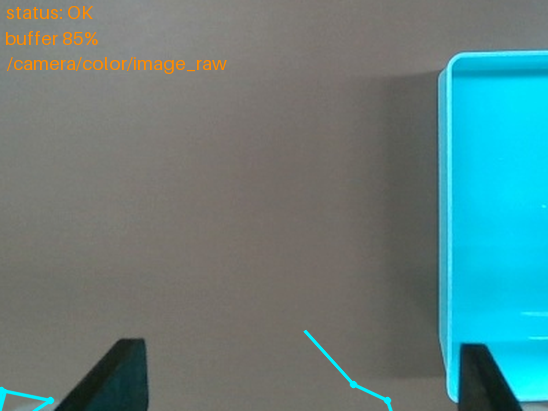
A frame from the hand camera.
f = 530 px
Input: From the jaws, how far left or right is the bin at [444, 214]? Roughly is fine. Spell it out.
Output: Right: one hundred sixteen millimetres.
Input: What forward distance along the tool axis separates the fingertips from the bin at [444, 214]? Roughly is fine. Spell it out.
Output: Three hundred sixty-four millimetres.
